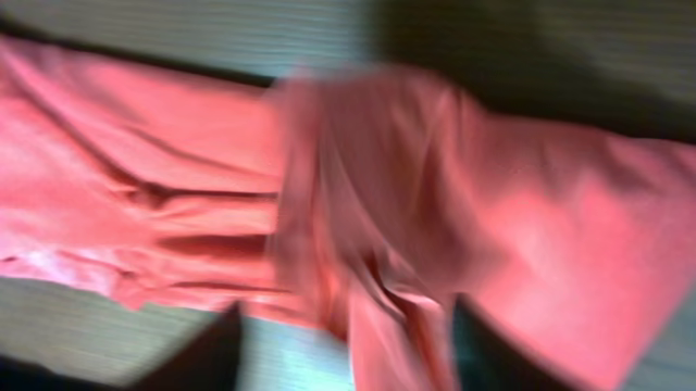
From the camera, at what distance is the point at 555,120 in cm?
15.6

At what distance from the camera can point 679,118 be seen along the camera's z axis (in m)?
0.147

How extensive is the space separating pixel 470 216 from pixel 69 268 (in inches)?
10.17

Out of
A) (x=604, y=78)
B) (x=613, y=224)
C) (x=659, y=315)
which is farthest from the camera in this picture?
(x=659, y=315)

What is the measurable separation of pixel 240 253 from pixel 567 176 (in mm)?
179

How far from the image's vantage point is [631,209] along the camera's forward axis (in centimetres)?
16.6

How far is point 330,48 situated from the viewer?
0.157 meters

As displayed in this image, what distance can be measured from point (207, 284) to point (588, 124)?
0.227m

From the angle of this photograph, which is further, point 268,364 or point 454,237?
point 268,364

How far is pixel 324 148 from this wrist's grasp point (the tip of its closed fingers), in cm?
9.7

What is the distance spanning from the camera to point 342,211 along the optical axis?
0.181 meters

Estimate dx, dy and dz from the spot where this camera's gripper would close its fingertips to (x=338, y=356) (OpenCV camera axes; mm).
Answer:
(-4, 82, 157)

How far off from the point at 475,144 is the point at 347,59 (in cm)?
7.1

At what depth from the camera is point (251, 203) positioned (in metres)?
0.196

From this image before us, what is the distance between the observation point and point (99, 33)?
0.558 feet

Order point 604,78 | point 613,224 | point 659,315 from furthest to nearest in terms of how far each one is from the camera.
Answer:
point 659,315, point 613,224, point 604,78

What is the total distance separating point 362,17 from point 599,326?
21.4 centimetres

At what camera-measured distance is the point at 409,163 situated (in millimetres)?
173

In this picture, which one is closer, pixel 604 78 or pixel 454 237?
pixel 604 78

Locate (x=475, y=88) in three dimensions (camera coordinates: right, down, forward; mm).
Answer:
(58, -47, 155)

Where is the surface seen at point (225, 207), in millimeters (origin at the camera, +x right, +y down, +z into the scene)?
(-67, 8, 199)

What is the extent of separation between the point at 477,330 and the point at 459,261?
4.79 inches

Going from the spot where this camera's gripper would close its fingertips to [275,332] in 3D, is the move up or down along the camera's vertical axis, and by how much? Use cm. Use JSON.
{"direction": "down", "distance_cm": 6.4}

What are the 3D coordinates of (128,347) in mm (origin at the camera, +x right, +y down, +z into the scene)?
(-179, 127, 289)

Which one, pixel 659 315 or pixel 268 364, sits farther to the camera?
pixel 268 364

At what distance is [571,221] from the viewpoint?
17.3 cm

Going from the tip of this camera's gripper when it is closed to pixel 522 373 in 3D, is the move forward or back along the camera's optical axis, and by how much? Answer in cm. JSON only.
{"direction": "back", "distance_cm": 3.5}
